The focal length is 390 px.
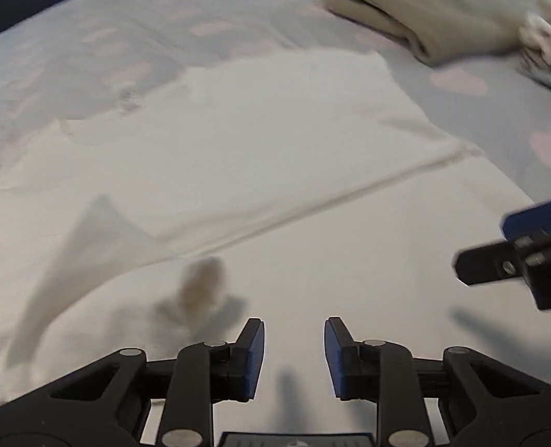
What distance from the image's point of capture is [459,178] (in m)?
0.290

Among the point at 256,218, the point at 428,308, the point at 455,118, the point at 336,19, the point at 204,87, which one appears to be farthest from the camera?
the point at 336,19

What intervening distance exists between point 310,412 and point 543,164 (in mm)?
300

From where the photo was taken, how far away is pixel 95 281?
199 mm

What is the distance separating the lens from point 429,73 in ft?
1.343

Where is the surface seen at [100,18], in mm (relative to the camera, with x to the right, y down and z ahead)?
(-417, -483, 756)

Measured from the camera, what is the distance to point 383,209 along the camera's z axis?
27.4 cm

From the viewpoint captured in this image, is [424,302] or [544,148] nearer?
[424,302]

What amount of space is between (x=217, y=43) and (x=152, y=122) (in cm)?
21.5

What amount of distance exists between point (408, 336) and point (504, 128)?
0.254 m

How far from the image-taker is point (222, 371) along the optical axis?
0.096 meters

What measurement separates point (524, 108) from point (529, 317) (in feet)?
0.879

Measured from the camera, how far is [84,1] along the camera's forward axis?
95.7cm

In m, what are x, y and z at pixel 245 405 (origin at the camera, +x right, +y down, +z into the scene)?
(-0.017, 0.098, 0.192)

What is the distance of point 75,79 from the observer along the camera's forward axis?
521 mm

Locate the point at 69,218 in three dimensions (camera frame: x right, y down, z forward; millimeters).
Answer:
(-175, -5, 296)

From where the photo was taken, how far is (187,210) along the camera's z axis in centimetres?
28.9

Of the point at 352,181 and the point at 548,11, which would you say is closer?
the point at 352,181

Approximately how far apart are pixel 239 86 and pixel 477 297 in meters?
0.323

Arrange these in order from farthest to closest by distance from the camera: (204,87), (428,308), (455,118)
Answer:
(204,87) > (455,118) > (428,308)

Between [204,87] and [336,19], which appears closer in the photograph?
[204,87]

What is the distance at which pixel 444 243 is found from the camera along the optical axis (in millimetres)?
250

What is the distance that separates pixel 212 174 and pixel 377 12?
0.365m
